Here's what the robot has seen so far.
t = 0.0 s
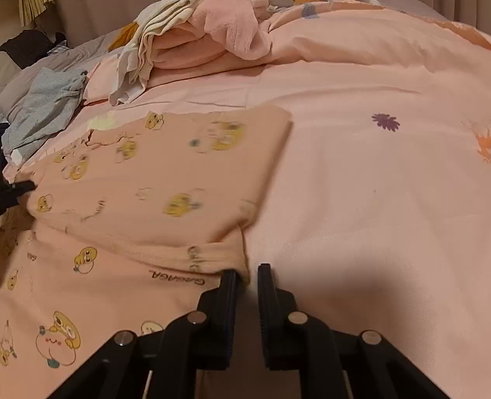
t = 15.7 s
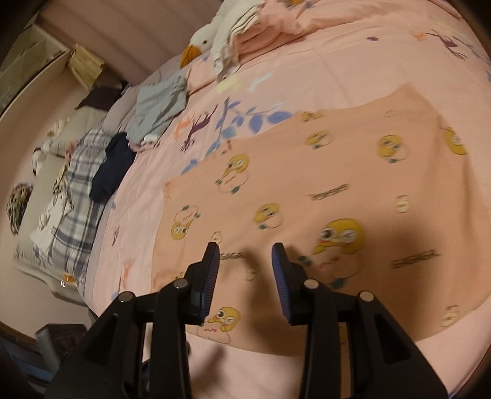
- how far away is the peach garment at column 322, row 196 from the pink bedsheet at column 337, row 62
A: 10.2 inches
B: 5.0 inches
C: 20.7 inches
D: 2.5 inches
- A
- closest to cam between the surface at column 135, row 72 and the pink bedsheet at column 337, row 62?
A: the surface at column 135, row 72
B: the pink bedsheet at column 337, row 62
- B
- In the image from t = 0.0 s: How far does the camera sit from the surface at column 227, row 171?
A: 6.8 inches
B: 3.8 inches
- A
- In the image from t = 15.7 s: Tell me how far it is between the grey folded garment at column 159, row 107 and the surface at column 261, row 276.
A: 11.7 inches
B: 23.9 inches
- B
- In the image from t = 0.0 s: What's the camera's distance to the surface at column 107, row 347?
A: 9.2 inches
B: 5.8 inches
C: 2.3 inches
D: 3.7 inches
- C
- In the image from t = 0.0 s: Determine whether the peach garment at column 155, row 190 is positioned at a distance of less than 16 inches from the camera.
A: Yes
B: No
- A
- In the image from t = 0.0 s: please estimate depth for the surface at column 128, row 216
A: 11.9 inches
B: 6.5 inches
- B
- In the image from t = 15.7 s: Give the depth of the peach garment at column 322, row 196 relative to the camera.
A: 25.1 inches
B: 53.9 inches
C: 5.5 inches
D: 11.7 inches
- C
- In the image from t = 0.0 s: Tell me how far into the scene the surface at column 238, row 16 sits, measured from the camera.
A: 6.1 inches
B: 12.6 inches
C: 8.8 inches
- C
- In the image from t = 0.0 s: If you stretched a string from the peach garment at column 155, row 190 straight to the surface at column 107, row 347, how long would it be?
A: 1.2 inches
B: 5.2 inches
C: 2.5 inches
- B
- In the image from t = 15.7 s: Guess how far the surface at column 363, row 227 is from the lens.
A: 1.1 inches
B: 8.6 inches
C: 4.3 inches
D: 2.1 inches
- C
